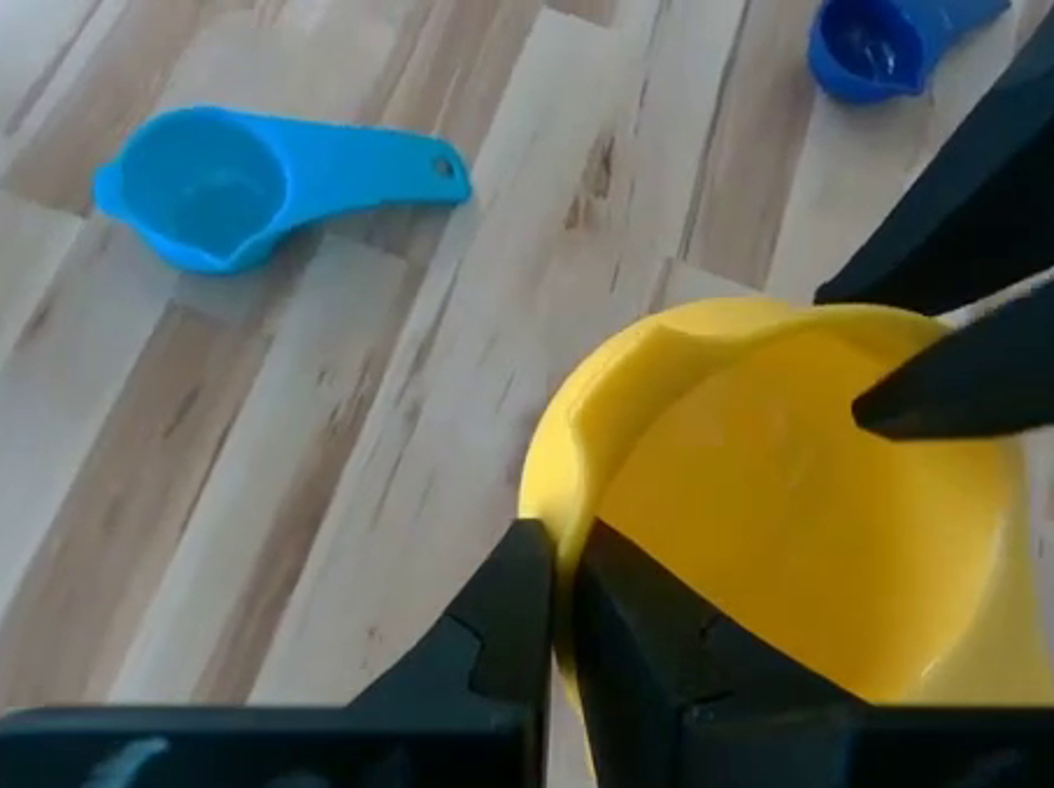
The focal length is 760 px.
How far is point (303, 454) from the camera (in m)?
0.278
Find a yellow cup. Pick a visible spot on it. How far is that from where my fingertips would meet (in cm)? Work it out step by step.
Where the fingertips would meet: pixel (565, 556), depth ≈ 11.0 cm
Yellow cup: pixel (845, 535), depth ≈ 13.1 cm
Ahead = object depth - fingertip depth = 13.1 - 11.0 = 2.1 cm
Right of the fingertips ≈ 5.1 cm
Down from the fingertips ≈ 0.0 cm
Total distance = √(ahead² + right² + down²) = √(2.1² + 5.1² + 0.0²) = 5.5 cm
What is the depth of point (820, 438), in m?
0.129
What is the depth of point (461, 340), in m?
0.296
